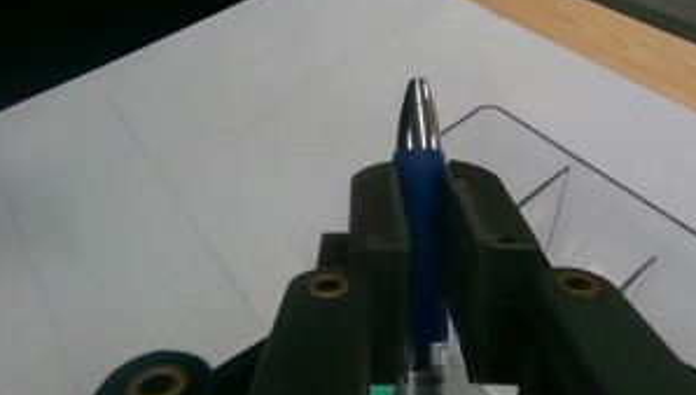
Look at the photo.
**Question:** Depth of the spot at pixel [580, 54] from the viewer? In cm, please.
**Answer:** Somewhere near 40.3 centimetres.

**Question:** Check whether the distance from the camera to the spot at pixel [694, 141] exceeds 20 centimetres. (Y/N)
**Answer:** Y

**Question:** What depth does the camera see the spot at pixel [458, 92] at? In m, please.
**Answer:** 0.368 metres from the camera.

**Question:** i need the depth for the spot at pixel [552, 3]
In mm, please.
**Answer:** About 455 millimetres from the camera.

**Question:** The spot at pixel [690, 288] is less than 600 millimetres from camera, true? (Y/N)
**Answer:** Y

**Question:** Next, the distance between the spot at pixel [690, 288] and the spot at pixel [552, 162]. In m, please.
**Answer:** It comes to 0.105 metres.

